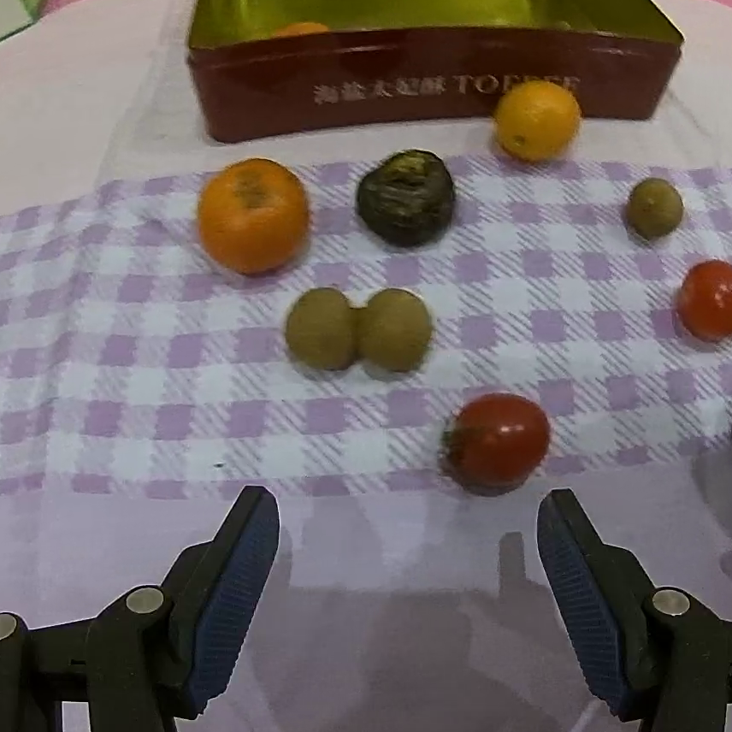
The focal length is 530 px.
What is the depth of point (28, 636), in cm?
6.2
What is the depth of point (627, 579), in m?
0.081
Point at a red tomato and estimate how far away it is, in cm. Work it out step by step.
Position in the image: (498, 441)
Edge pixels: (482, 492), (511, 394)
Size in pixels = √((511 − 482)² + (492 − 394)²) = 102 px
True size ≈ 3.0 cm
Distance from the camera = focal length × true size ÷ size in pixels = 530 × 3.0 ÷ 102 = 15.6 cm
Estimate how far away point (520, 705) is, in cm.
12.9
